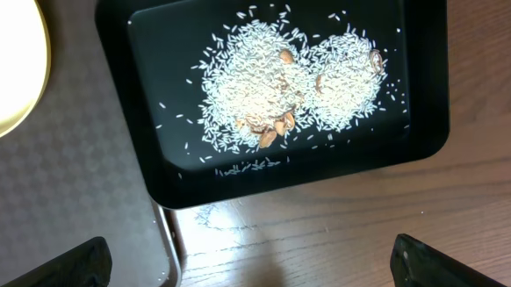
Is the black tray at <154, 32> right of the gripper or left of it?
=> left
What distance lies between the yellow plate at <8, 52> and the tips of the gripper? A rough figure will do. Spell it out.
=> twenty-nine centimetres
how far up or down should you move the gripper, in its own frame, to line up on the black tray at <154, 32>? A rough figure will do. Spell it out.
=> up: seven centimetres
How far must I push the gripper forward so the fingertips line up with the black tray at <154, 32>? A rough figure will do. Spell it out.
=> twenty-one centimetres
